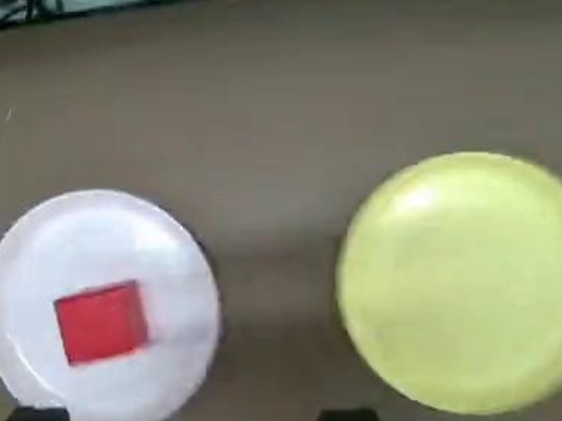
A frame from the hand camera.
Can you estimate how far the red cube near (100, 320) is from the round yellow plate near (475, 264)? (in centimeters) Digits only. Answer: 26.5
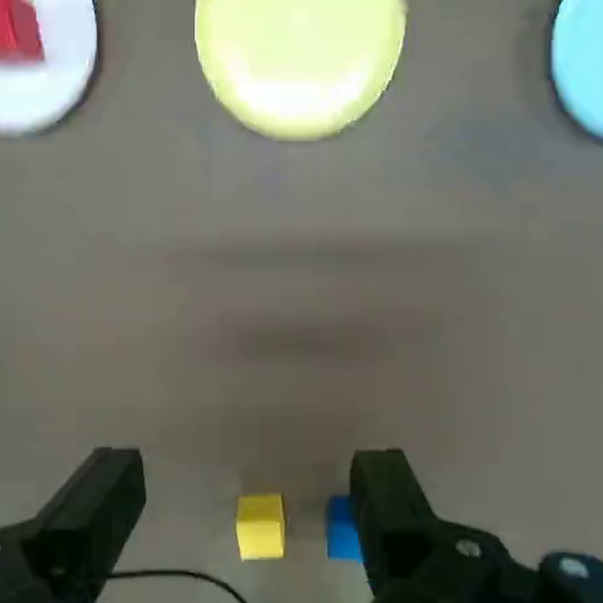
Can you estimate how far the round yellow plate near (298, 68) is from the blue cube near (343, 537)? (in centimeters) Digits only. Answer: 47.9
